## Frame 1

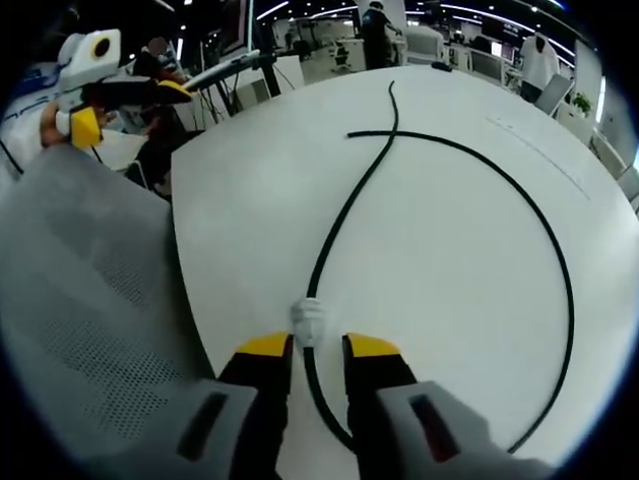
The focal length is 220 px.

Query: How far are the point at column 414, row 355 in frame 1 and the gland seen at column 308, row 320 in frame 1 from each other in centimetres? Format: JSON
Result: {"value_cm": 7.5}
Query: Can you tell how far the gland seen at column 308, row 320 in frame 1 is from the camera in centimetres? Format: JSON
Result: {"value_cm": 13.6}
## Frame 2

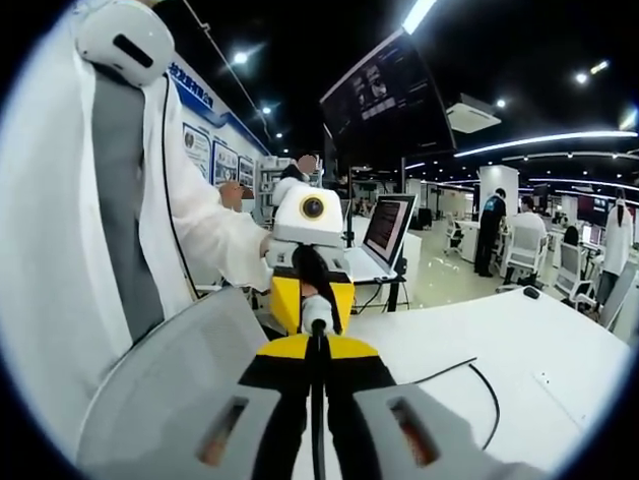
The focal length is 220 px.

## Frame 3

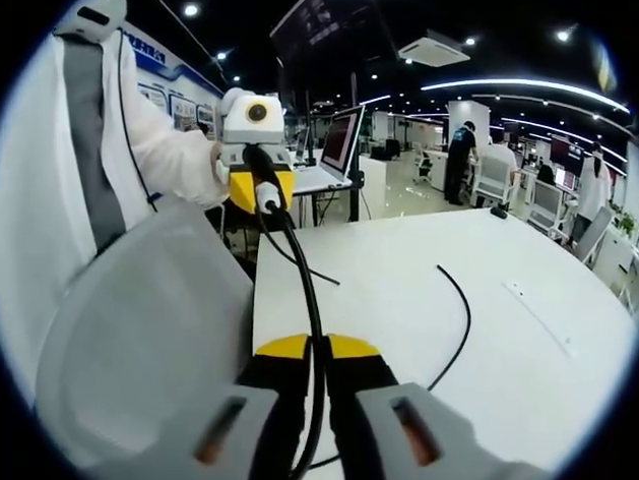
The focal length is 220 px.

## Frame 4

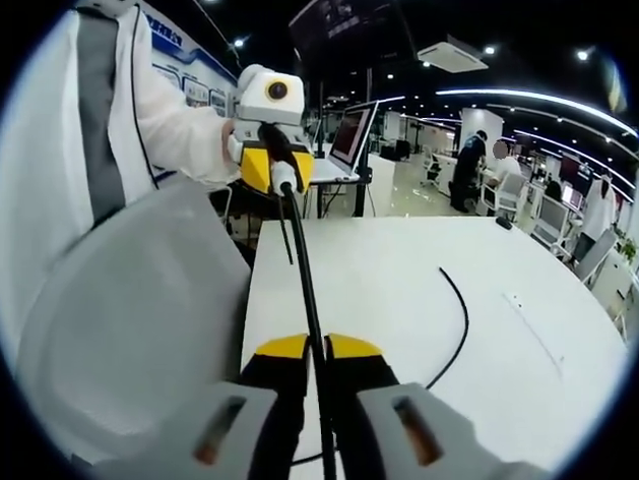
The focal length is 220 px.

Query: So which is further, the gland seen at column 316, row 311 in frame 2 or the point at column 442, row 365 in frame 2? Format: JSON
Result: {"value": "point at column 442, row 365 in frame 2"}
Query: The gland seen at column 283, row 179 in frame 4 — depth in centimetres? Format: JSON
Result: {"value_cm": 15.4}
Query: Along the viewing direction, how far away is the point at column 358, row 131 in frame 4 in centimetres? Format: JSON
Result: {"value_cm": 60.5}
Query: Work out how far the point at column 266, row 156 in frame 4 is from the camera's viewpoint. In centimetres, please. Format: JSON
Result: {"value_cm": 17.6}
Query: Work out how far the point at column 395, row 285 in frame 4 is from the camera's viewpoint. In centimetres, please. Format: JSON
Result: {"value_cm": 42.2}
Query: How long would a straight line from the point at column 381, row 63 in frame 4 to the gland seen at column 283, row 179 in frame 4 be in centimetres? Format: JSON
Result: {"value_cm": 55.5}
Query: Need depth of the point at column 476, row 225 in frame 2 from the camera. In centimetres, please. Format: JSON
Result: {"value_cm": 330.4}
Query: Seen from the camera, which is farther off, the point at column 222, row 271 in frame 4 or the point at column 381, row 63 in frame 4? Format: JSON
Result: {"value": "point at column 381, row 63 in frame 4"}
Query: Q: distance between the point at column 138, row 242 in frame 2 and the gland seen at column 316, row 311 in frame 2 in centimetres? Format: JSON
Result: {"value_cm": 23.0}
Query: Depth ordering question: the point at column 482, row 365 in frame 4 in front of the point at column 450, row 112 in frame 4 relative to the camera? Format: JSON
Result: {"value": true}
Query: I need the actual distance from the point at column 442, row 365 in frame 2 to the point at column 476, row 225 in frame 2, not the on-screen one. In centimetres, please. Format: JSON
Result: {"value_cm": 404.1}
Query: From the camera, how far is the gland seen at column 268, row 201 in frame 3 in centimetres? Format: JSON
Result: {"value_cm": 18.4}
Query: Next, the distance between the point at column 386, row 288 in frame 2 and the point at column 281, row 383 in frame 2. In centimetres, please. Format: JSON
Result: {"value_cm": 199.5}
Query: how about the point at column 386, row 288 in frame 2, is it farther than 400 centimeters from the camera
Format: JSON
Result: {"value": false}
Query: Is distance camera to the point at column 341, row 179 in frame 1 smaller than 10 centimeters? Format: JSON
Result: {"value": false}
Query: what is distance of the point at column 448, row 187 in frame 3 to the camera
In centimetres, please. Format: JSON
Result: {"value_cm": 312.3}
